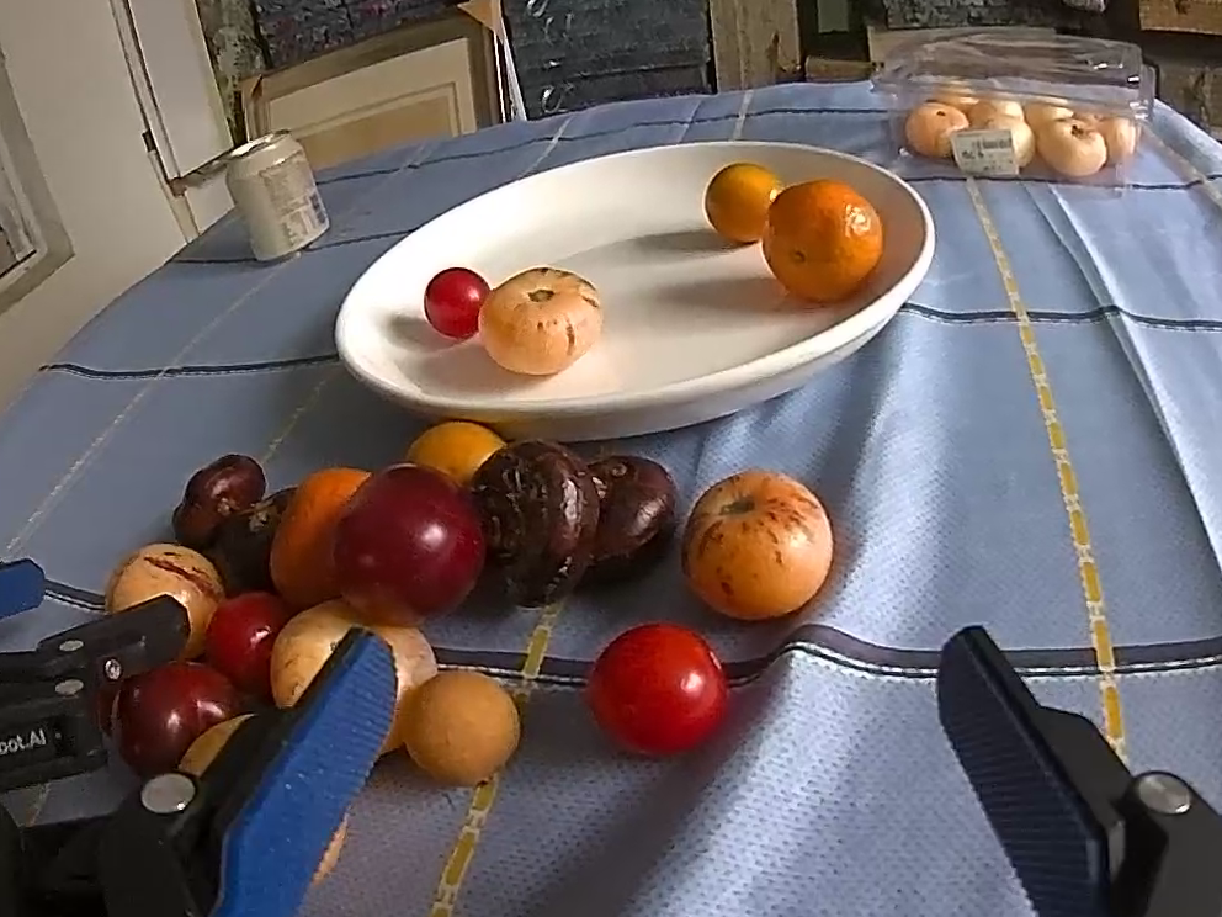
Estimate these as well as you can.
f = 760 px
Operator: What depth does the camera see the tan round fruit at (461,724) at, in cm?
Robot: 15.6 cm.
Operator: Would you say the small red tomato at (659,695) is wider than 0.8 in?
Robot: Yes.
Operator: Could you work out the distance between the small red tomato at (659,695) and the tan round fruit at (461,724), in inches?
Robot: 1.8 in.
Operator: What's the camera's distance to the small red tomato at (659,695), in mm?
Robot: 157 mm.
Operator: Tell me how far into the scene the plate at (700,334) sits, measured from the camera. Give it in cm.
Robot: 29.9 cm.
